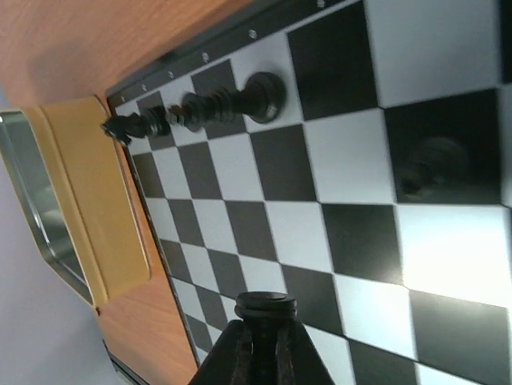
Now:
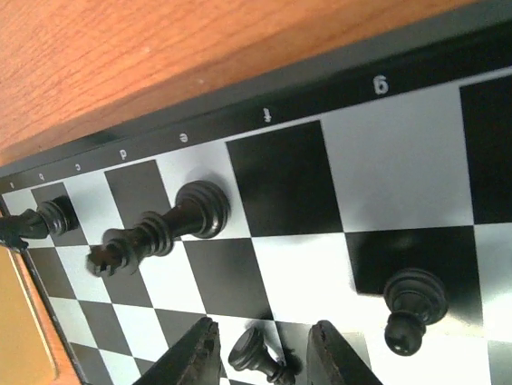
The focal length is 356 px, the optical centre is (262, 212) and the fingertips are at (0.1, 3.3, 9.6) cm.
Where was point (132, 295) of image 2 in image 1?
[207, 190]
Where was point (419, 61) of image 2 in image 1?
out of view
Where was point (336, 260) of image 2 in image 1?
[375, 135]
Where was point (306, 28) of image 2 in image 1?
out of view
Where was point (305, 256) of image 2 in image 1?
[349, 135]
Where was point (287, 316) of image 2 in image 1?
[331, 197]
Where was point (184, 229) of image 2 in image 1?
[246, 108]
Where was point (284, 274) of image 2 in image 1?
[329, 155]
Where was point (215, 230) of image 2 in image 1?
[273, 115]
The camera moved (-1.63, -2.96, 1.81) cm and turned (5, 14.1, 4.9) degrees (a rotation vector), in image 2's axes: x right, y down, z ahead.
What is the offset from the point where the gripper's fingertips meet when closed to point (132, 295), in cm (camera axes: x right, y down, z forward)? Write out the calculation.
Match in image 1: (207, 190)
Lens distortion: small
Corrected for the turn = (207, 190) rotated by (-5, -14.1, -4.9) degrees = (111, 230)
Disparity in y = 230 - 295 = -65 px
Pixels from centre = 230 - 212 = 18 px
Depth = (focal length * move down - pixels from centre * move ahead) / disparity = (356 * (-2.96) - 18 * 1.81) / (-65) = (-1053.76 - 32.58) / (-65) = -1086.34 / (-65) = 16.7 cm
Right of the camera = (x - centre x) * depth / focal length = (132 - 262) * 16.7 / 356 = -6.1 cm
Down from the camera = (y - centre y) * depth / focal length = (295 - 212) * 16.7 / 356 = 3.9 cm
From the fingertips = (right, down, depth) - fingertips = (-6.1, 3.9, 16.7) - (0.1, 3.3, 9.6) = (-6.2, 0.6, 7.1) cm
Between the fingers? no
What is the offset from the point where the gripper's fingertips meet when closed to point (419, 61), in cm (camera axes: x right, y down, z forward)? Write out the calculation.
Match in image 1: out of view, so can't triangulate
Depth by eye ≈ 7.6 cm
Right of the camera = (x - centre x) * depth / focal length = (419 - 262) * 7.6 / 356 = 3.4 cm
Down from the camera = (y - centre y) * depth / focal length = (61 - 212) * 7.6 / 356 = -3.2 cm
From the fingertips = (right, down, depth) - fingertips = (3.4, -3.2, 7.6) - (0.1, 3.3, 9.6) = (3.3, -6.5, -2.0) cm
Between the fingers? no
